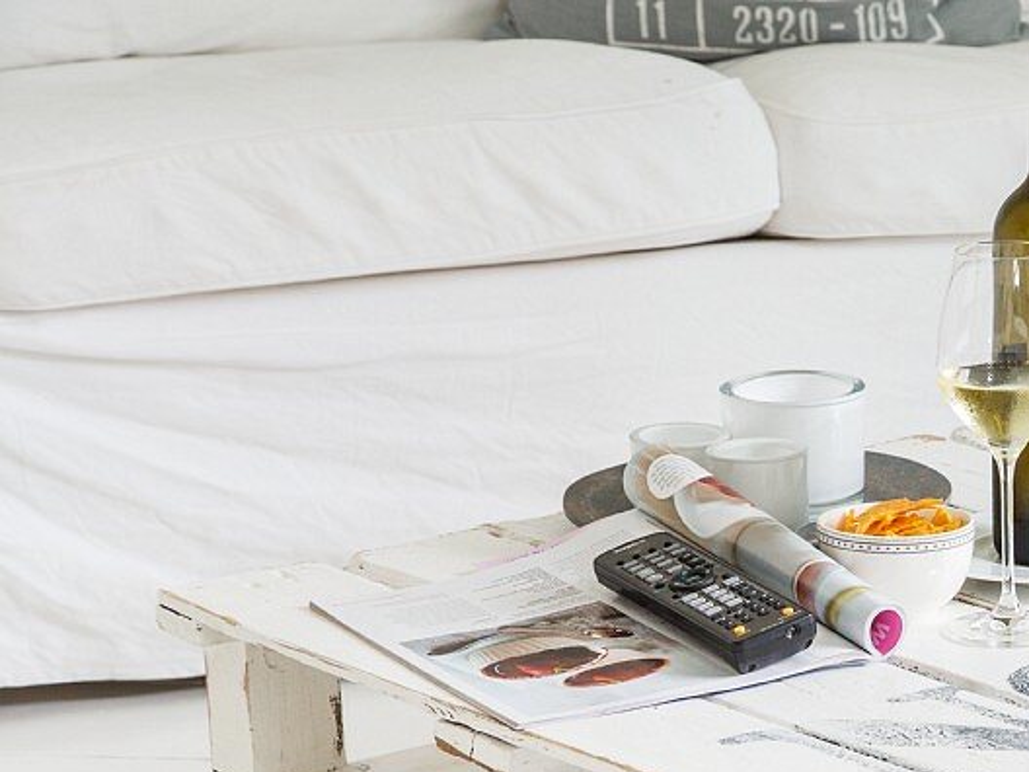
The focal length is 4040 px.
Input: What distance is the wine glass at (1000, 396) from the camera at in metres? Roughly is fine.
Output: Depth: 2.2 m.
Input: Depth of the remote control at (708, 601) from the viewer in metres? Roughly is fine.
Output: It's 2.2 m away.
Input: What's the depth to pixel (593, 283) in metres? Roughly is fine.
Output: That's 3.2 m.
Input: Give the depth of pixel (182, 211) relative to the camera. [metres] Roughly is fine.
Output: 3.0 m from the camera.
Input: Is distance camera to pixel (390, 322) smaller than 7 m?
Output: Yes
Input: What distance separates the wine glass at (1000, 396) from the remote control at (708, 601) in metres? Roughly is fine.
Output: Straight line: 0.2 m.
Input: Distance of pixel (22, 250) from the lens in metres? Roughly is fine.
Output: Depth: 2.9 m.
